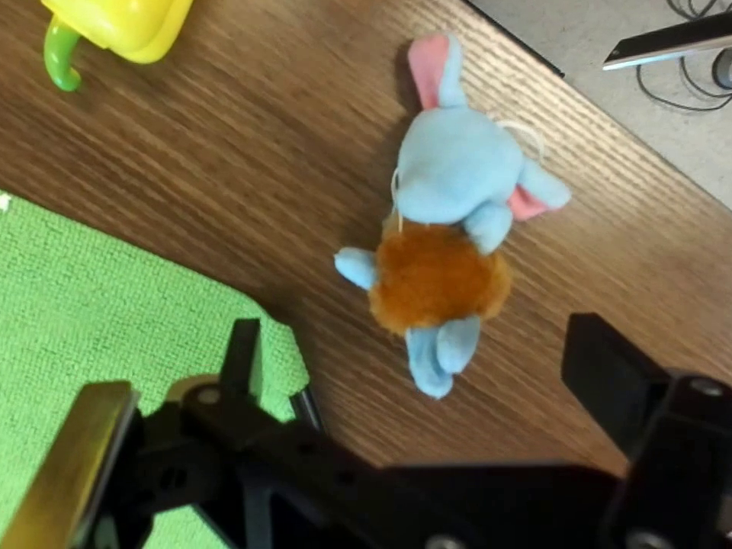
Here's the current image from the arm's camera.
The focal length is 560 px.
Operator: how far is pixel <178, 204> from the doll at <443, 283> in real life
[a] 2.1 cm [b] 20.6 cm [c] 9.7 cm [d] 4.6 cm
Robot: c
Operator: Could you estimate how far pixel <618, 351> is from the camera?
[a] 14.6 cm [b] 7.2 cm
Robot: a
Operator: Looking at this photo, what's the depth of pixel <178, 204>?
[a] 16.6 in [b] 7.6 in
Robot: b
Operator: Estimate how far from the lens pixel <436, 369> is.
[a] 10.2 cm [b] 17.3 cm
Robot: b
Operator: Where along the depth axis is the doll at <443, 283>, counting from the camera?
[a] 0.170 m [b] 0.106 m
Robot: a
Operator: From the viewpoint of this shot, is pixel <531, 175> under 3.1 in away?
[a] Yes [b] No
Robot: b
